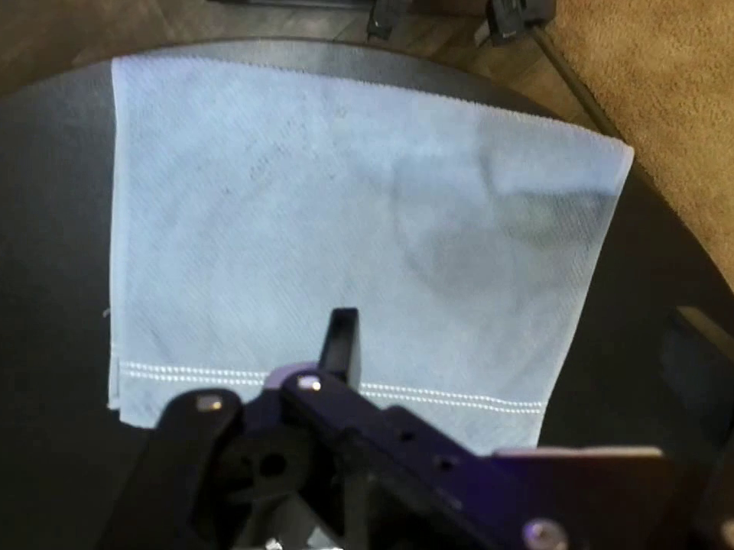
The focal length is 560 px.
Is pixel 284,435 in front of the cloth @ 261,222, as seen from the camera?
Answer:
Yes.
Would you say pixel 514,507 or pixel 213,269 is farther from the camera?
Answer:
Pixel 213,269 is more distant.
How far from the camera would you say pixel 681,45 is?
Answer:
It's about 119.7 cm away.
